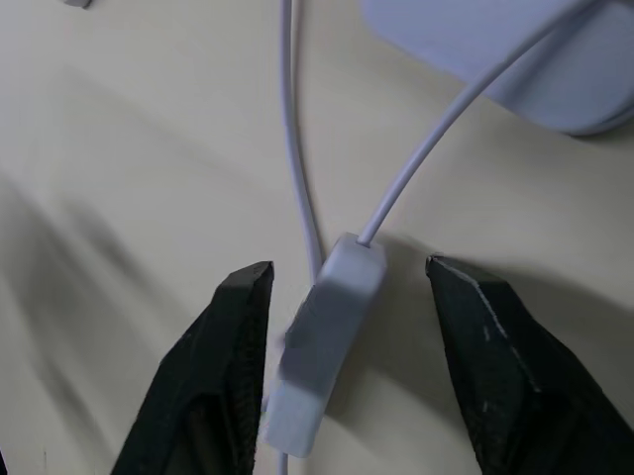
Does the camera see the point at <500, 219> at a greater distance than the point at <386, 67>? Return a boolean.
False
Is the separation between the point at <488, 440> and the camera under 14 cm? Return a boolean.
True
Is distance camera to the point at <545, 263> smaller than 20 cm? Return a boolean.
True
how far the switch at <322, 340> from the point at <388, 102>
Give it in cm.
7.1
